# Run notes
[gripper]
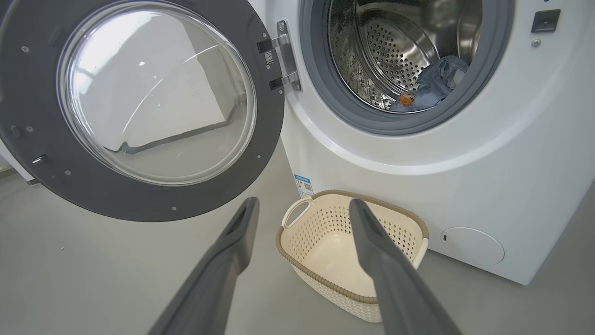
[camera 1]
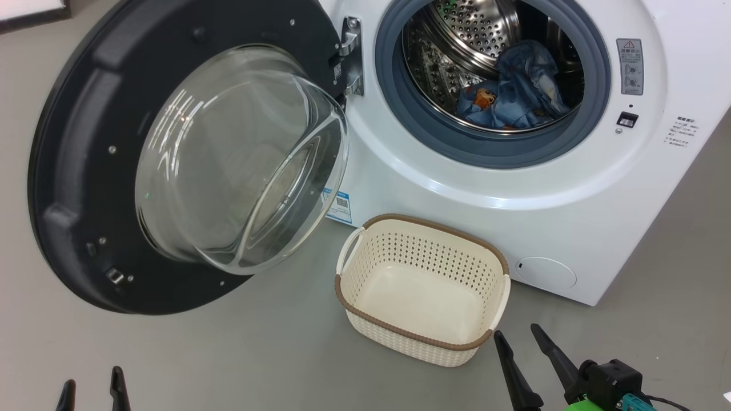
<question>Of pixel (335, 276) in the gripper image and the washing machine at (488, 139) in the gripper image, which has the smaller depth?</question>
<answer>The washing machine at (488, 139) in the gripper image.</answer>
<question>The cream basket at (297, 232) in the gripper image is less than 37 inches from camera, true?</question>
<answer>Yep.</answer>
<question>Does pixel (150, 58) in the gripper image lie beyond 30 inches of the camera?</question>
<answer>Nope.</answer>
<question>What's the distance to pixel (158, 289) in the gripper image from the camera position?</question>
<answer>23.3 inches.</answer>
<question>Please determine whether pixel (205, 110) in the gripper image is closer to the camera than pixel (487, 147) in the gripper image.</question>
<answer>Nope.</answer>
